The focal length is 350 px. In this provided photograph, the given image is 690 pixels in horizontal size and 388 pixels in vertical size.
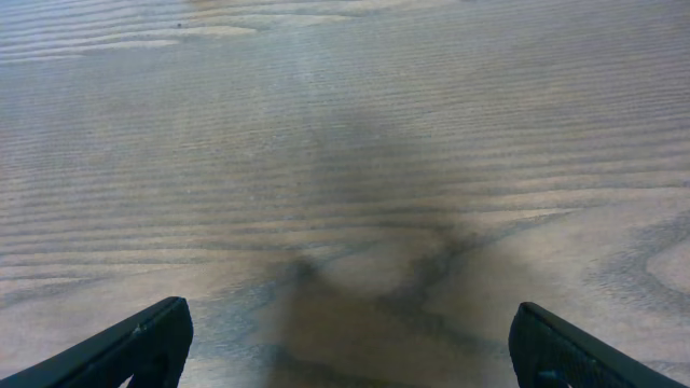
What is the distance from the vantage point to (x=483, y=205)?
0.191 m

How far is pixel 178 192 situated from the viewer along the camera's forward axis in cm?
20.7

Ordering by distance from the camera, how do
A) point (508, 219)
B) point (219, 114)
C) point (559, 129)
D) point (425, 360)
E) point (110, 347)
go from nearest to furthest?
point (110, 347) → point (425, 360) → point (508, 219) → point (559, 129) → point (219, 114)

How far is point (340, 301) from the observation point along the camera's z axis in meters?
0.173

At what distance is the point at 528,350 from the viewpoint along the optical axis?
0.282 ft

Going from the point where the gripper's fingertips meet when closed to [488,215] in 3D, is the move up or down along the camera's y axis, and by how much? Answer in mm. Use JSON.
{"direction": "up", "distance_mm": 22}

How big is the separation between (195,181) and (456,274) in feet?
0.516

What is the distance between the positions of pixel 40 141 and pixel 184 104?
0.322 feet

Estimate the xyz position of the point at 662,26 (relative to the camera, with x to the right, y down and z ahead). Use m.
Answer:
(0.219, -0.117, 0.242)

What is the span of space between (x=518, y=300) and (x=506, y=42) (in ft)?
0.586

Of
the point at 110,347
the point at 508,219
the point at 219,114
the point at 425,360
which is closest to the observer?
the point at 110,347

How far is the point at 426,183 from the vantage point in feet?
0.653

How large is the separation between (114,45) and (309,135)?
0.607 feet

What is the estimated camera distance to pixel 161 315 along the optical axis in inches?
3.23

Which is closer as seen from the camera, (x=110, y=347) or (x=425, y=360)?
(x=110, y=347)

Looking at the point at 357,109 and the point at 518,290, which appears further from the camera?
the point at 357,109

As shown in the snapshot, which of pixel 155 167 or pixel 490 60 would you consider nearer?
pixel 155 167

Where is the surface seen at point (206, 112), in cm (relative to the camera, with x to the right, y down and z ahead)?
(-9.5, -5.5, 23.4)

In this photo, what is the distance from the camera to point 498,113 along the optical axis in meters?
0.218

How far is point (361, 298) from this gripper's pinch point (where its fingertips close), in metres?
0.080

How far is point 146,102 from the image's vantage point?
241mm

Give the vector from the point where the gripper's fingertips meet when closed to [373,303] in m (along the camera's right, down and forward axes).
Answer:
(0.013, 0.020, 0.076)

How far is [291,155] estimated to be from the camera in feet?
0.701

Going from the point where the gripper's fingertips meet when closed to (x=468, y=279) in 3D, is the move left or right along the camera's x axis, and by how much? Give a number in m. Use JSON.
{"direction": "right", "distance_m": 0.061}

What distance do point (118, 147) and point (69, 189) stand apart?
0.037 m

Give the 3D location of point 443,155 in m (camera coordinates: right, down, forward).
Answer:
(0.056, -0.023, 0.207)

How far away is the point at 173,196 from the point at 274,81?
102 mm
